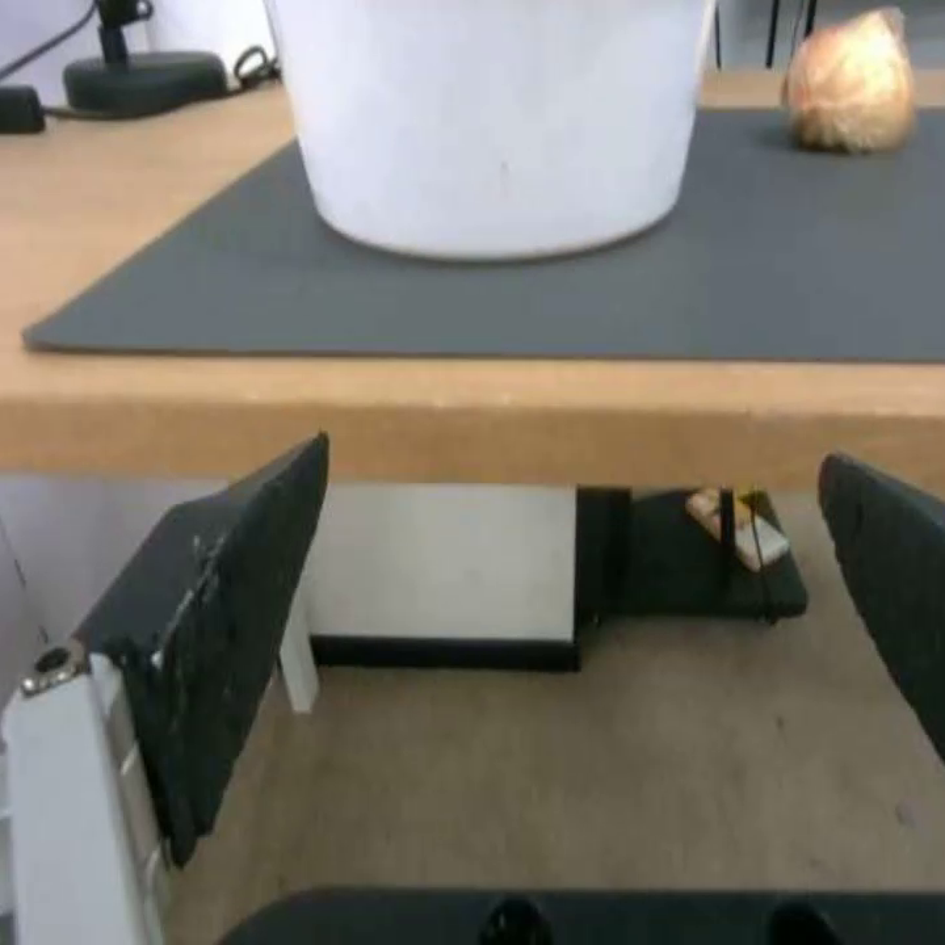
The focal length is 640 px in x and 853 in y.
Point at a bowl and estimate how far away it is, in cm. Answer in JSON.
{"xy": [490, 120], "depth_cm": 25.1}
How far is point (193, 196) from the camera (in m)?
0.380
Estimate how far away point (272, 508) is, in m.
0.105
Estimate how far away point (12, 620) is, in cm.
102.4
